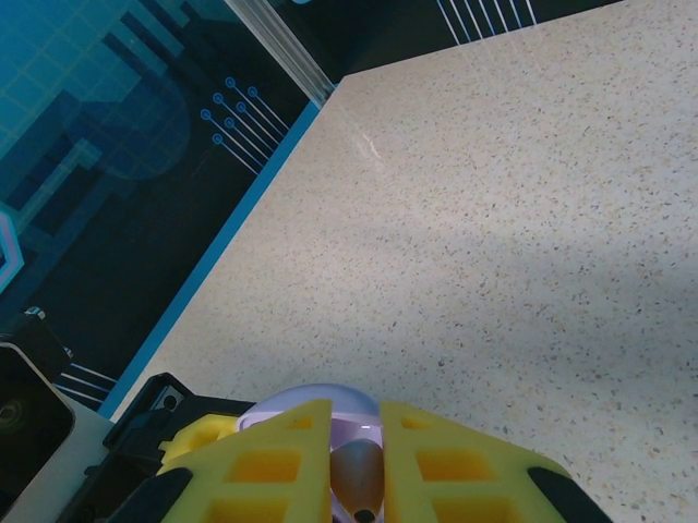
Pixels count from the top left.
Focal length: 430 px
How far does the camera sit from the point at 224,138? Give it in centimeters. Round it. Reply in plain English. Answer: That's 75 centimetres.
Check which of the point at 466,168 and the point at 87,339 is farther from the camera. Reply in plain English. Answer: The point at 87,339 is deeper.
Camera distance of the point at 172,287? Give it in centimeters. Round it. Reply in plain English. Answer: It's roughly 73 centimetres from the lens.
